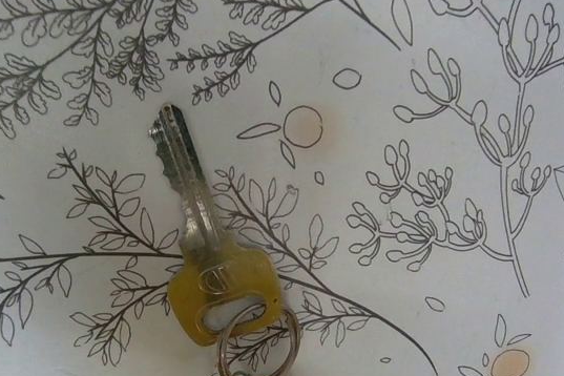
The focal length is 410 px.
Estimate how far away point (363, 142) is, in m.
0.092
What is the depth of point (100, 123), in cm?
8.1
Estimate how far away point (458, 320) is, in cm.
11.0
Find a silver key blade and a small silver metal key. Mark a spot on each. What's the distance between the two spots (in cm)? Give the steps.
Silver key blade: pixel (170, 133), depth ≈ 8.3 cm
Small silver metal key: pixel (222, 272), depth ≈ 8.9 cm
Gap in the image plane ≈ 3.0 cm
Depth gap = 8.9 − 8.3 = 0.6 cm
Total distance = √(gap in the image plane² + depth gap²) = √(3.0² + 0.6²) = 3.1 cm
